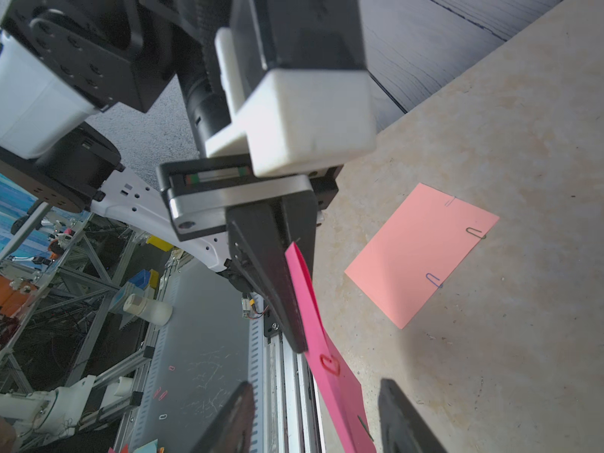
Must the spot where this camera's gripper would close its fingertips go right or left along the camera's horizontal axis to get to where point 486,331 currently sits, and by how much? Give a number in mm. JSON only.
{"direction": "right", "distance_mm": 216}

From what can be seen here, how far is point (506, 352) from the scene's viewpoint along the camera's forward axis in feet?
0.869

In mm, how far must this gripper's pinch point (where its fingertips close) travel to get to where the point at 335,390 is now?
22

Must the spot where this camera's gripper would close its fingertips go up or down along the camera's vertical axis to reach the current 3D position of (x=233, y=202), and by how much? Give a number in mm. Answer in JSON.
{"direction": "up", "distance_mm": 65}

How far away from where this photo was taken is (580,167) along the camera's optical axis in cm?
31.1

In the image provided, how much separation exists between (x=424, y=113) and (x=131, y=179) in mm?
551

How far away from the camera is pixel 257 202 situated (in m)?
0.123

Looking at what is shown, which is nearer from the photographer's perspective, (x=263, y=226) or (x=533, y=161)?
(x=263, y=226)

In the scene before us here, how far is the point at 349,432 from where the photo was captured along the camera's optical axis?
0.101 metres

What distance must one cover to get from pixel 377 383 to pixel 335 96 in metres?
0.365

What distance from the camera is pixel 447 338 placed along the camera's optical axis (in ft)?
1.007

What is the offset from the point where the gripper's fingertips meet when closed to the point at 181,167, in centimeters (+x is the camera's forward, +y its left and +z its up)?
(2.2, 5.8, 7.9)

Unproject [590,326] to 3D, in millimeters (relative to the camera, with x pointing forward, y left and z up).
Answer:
(235, -296, -95)

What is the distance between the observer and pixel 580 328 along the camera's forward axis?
23.9 cm

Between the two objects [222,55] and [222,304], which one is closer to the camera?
[222,55]

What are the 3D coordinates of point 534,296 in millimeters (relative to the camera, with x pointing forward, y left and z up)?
(275, -272, -76)

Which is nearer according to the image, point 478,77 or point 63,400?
point 478,77

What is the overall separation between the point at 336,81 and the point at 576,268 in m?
0.369

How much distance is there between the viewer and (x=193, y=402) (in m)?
0.523

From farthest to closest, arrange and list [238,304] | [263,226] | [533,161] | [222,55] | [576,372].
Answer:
[238,304], [533,161], [576,372], [263,226], [222,55]

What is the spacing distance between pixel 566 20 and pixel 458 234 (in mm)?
425

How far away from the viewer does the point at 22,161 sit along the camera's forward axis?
302 millimetres

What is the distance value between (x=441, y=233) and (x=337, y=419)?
1.142 ft

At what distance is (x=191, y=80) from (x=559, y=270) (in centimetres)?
40.2

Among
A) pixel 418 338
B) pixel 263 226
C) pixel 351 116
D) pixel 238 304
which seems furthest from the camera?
pixel 238 304

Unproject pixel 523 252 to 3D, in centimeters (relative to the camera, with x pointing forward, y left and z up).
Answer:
(30.3, -28.2, -3.1)

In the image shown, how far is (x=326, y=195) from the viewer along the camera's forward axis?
6.44 inches
